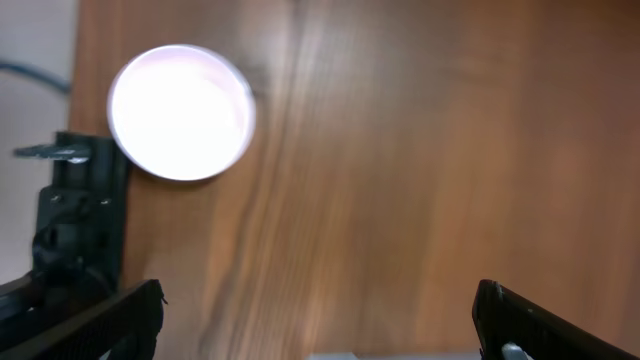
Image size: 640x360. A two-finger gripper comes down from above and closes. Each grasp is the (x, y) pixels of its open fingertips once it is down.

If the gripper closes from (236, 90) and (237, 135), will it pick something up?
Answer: No

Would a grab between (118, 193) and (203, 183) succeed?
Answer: No

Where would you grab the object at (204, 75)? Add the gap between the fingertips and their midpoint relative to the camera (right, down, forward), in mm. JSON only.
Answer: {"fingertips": [[109, 128], [198, 125]], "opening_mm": 79, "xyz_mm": [-161, -53, 313]}

